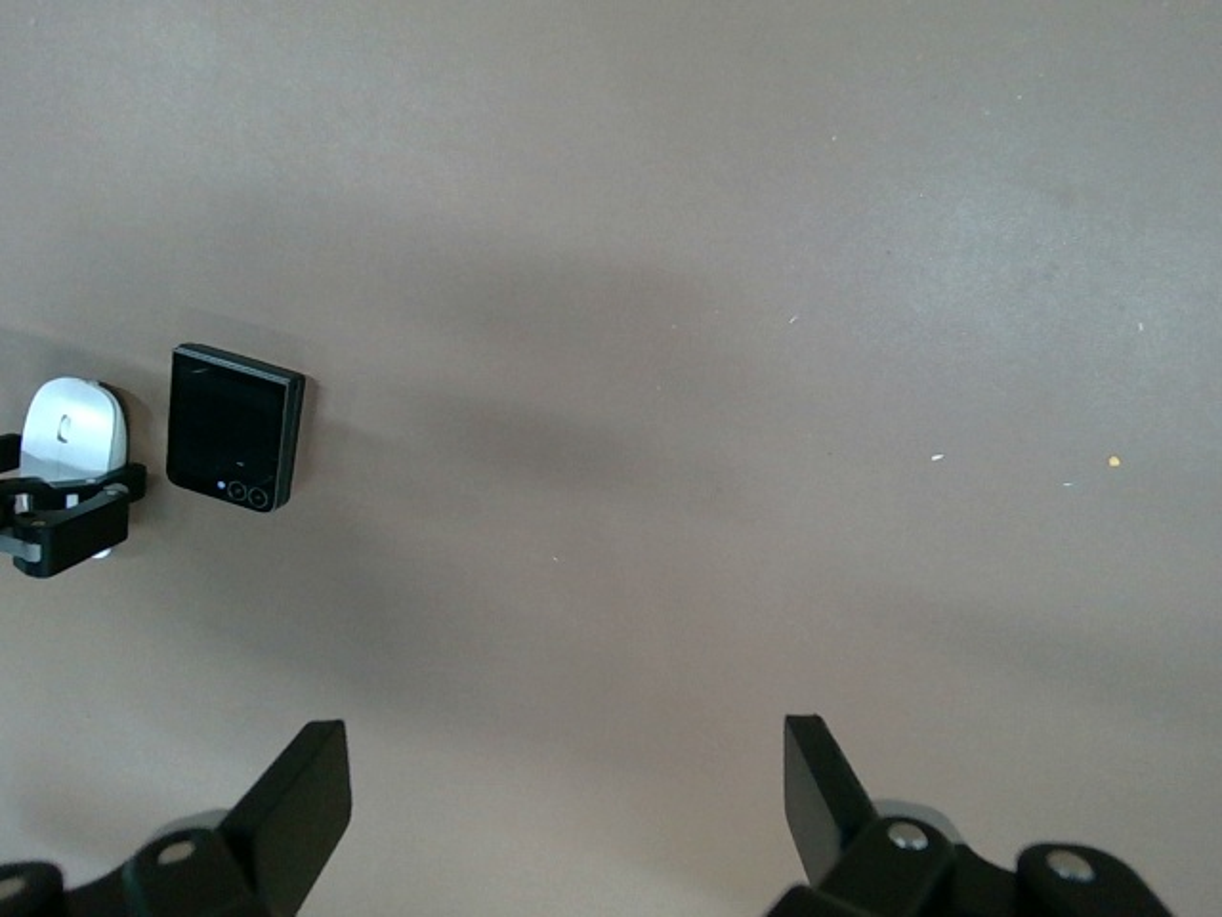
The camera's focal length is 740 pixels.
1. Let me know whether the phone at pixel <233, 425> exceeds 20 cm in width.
no
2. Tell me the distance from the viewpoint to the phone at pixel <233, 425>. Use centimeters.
41 cm
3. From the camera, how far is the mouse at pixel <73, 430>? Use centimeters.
43 cm
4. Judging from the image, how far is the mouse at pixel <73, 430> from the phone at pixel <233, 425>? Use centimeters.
10 cm
